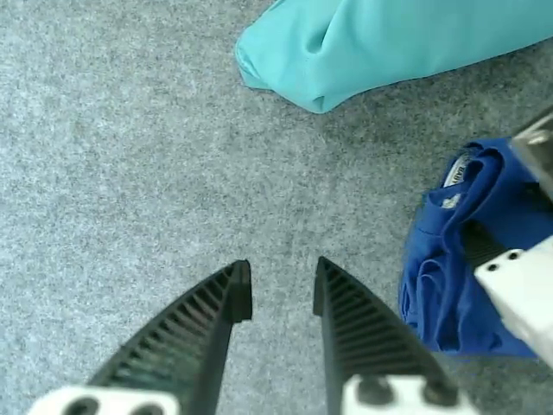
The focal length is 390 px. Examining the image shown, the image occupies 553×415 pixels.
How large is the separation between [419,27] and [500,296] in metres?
0.15

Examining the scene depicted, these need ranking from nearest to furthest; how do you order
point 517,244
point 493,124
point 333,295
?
point 333,295
point 517,244
point 493,124

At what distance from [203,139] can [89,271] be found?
12.5 centimetres

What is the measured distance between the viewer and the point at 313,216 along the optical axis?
0.27 meters

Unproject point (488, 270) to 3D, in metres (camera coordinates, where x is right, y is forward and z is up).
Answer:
(0.101, 0.185, -0.029)

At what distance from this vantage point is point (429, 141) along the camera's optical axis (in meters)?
0.26

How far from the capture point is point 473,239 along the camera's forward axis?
215 millimetres

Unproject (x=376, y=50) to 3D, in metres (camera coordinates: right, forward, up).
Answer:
(0.056, 0.217, 0.088)

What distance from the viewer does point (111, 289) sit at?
0.28 metres

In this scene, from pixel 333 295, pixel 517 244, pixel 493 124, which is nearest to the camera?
pixel 333 295

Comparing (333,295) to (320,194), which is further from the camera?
(320,194)

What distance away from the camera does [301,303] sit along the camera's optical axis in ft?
0.89

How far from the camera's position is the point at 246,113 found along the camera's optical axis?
0.27 meters

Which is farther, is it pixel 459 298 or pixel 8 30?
pixel 8 30

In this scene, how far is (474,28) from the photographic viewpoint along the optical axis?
218mm

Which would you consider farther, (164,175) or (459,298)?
(164,175)

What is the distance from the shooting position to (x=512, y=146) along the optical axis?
12.3cm

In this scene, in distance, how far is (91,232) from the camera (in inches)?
10.95

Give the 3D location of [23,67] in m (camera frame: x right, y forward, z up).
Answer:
(-0.178, 0.276, 0.100)

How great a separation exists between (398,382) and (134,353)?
5.8cm

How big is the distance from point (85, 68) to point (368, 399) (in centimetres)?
28.2

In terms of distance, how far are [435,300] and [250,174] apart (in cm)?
14.4

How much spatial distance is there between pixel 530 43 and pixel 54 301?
0.36 m
